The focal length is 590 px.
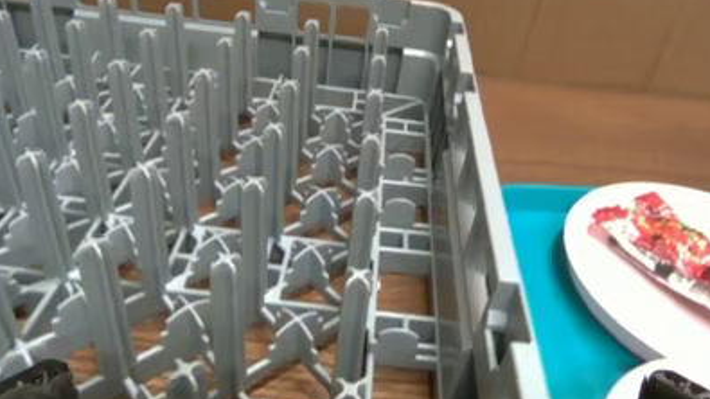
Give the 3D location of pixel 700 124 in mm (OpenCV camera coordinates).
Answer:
(344, -74, 573)

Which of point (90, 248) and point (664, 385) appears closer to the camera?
point (664, 385)

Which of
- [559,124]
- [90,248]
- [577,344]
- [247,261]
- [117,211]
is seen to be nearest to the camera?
[90,248]

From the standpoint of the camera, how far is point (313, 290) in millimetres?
336

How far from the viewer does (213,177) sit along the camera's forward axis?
39.0 cm

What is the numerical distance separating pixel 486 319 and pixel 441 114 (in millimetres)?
225

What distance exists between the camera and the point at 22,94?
1.399 ft

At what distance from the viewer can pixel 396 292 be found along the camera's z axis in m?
0.350

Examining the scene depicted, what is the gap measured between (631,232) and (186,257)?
0.945 ft

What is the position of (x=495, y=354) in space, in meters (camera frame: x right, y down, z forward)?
(0.054, 0.059, 0.225)

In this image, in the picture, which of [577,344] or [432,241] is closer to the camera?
[577,344]

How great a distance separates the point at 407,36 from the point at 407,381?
0.299m

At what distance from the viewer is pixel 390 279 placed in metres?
0.358

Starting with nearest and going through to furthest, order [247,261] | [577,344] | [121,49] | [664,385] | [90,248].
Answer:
[664,385]
[90,248]
[247,261]
[577,344]
[121,49]

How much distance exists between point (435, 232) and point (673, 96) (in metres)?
0.420

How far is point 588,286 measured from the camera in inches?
13.28

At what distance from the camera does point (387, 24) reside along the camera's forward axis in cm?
48.4

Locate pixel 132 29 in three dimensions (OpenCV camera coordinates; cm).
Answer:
(-18.7, -14.3, 48.8)

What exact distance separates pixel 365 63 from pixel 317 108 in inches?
2.35

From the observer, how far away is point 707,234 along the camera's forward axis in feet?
1.336

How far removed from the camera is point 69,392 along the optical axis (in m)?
0.094

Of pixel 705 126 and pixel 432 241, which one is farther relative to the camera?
pixel 705 126

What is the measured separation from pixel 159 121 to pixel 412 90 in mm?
215
